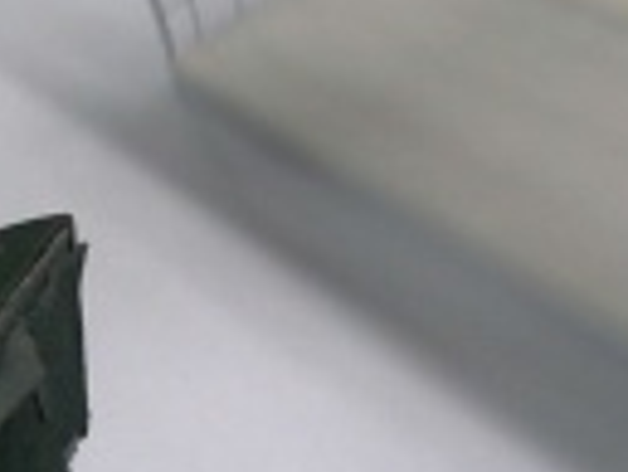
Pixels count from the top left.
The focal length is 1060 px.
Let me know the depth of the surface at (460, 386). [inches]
It's 13.2 inches away.
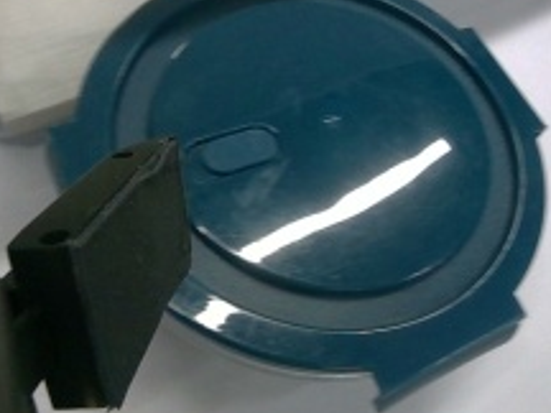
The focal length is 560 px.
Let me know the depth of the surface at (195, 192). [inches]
It's 6.2 inches away.
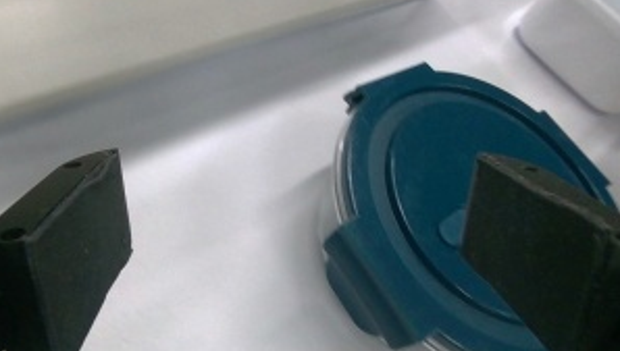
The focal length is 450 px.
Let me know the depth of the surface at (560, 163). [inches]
It's 9.6 inches away.
